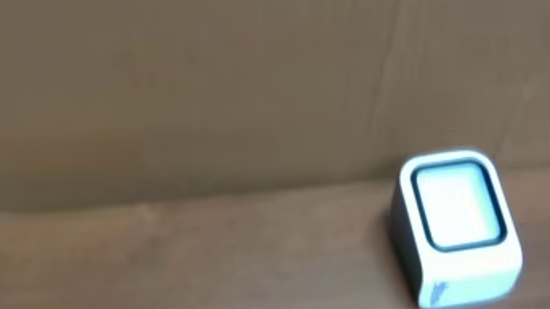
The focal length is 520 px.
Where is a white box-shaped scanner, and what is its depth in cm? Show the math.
Pixel: (452, 224)
Opposite edges: (429, 154), (474, 303)
Apparent span = √((474 − 429)² + (303 − 154)²) = 156 px
Real span ≈ 14.3 cm
Depth = focal length × real span ÷ apparent span = 520 × 14.3 ÷ 156 = 47.7 cm
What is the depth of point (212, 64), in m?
0.471
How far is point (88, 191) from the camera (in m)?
0.613
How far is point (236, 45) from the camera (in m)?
0.454
